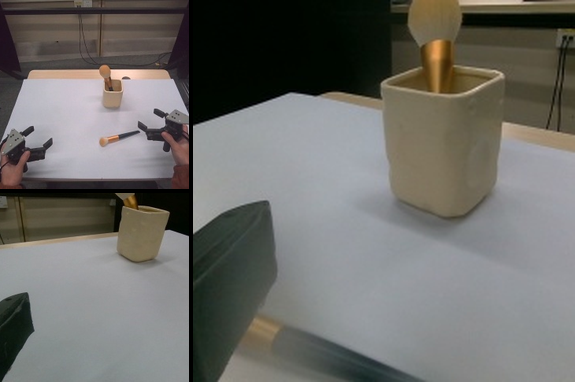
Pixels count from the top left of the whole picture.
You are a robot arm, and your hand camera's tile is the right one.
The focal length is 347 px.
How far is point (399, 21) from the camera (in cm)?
132.1
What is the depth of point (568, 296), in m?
0.218
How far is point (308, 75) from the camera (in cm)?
138.8
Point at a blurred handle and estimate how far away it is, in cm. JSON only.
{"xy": [324, 357], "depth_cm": 18.2}
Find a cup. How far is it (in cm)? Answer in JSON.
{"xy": [443, 151], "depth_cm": 25.7}
